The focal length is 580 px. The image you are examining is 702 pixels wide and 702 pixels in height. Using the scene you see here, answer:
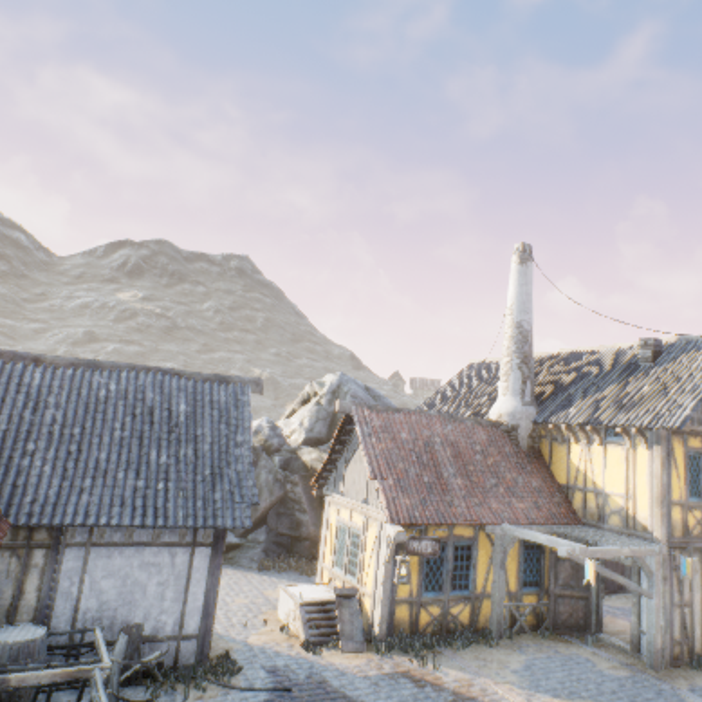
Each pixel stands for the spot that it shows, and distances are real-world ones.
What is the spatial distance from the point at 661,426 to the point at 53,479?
45.8 feet

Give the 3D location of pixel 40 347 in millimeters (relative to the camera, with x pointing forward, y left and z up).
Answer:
(72996, 37141, 648)

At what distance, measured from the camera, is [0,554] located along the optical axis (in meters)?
11.3

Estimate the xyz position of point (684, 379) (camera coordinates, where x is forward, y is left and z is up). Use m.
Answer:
(15.73, -9.46, -0.81)

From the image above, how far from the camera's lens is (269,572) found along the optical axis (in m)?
20.8

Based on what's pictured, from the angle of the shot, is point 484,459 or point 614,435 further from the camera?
point 484,459

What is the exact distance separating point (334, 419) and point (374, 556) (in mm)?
9517

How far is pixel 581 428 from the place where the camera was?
17198 mm

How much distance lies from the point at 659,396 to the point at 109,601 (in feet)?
46.9

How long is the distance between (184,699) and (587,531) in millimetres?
10759

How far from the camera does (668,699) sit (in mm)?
12694

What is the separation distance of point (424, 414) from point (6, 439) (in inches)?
427

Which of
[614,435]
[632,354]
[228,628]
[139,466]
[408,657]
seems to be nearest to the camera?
[139,466]

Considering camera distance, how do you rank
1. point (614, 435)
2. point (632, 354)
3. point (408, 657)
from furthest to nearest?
point (632, 354)
point (614, 435)
point (408, 657)

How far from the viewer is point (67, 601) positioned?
11.7m

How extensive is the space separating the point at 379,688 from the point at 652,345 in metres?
12.5

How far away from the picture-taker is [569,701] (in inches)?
484

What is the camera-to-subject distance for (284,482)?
2303cm

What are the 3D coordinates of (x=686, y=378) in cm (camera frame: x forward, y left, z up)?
(1575, -953, -76)

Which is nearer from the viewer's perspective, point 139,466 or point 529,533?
point 139,466

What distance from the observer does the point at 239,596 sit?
17.9 meters

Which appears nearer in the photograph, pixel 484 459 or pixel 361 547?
pixel 361 547

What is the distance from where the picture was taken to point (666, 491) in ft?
49.2
